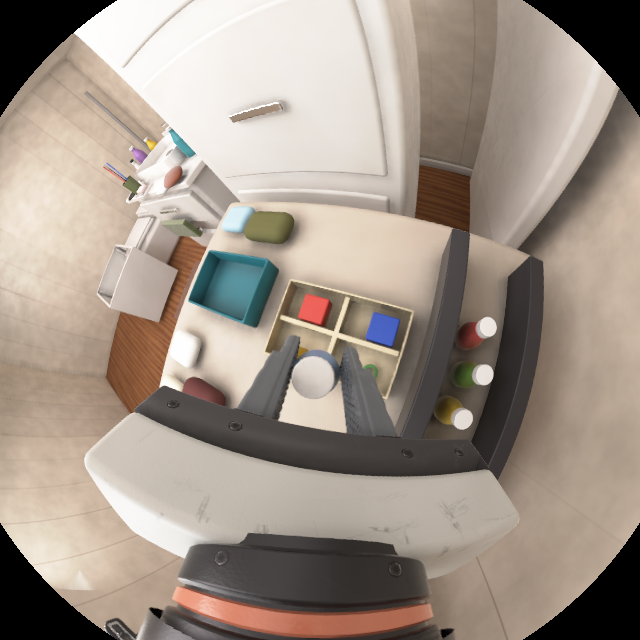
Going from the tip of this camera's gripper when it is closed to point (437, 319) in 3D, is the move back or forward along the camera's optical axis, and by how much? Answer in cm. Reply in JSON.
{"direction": "forward", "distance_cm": 6.2}

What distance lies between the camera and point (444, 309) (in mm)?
266

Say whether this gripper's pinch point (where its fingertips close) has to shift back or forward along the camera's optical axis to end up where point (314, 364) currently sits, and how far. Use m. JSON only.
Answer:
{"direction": "back", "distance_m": 0.073}

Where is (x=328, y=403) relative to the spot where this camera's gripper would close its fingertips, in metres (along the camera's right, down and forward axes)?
(0.014, 0.111, 0.164)

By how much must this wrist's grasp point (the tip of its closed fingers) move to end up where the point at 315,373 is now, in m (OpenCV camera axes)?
(-0.003, 0.001, -0.074)

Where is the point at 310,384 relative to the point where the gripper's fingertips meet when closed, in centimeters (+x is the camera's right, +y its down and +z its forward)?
(-0.6, 0.8, -7.6)

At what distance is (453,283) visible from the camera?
26.9cm

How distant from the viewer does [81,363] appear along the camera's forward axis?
5.312 feet

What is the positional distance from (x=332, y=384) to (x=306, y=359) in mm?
21

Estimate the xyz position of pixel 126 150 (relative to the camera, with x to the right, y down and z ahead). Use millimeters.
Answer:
(-2198, -1925, 1391)

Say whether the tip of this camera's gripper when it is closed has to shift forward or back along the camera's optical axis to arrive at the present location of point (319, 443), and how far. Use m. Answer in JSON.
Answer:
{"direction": "back", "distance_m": 0.140}

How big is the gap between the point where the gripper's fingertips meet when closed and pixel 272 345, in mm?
217

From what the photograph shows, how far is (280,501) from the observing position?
0.135 ft

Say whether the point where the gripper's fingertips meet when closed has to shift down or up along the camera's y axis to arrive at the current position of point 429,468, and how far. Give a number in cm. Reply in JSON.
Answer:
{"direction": "down", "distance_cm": 1.9}

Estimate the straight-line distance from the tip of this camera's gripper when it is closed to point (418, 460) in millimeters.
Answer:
149

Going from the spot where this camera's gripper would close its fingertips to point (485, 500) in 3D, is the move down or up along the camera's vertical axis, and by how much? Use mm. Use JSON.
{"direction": "down", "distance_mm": 25}

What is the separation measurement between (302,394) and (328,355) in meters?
0.063

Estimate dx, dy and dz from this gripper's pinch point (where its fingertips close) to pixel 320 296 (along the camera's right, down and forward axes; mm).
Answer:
(1, -73, 208)

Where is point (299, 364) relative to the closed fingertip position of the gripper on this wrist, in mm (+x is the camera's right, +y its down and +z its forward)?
(-12, -4, -73)
